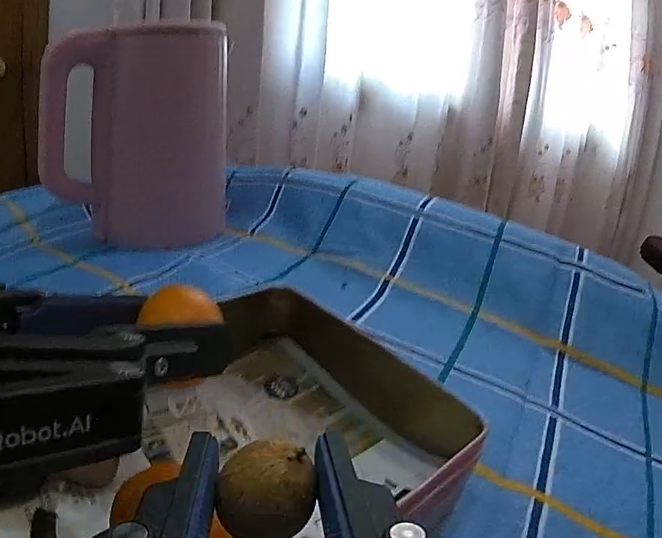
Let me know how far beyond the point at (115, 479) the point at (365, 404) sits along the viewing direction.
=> 7.0 centimetres
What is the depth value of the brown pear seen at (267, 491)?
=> 9.8 centimetres
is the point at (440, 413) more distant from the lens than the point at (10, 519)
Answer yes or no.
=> yes
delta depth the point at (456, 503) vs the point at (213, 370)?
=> 4.8 centimetres
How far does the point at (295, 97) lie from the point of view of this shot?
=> 105.4 centimetres
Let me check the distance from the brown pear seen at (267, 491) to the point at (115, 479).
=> 11.3 centimetres
